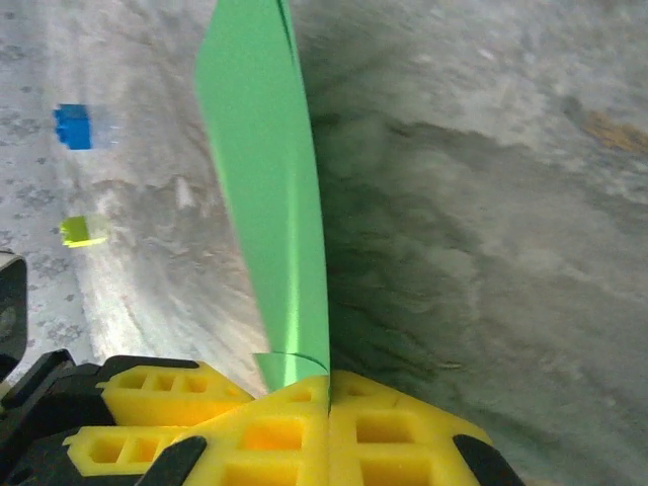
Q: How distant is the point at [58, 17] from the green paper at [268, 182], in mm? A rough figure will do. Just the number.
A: 406
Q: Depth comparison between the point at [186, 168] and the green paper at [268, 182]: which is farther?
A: point at [186, 168]
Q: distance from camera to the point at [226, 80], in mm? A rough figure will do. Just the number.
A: 151
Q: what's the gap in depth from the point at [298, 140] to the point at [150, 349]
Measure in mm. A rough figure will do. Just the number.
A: 222
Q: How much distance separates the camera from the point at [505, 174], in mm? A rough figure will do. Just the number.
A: 79
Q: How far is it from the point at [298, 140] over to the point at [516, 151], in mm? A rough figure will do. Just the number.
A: 63
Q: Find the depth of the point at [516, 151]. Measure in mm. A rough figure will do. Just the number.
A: 77
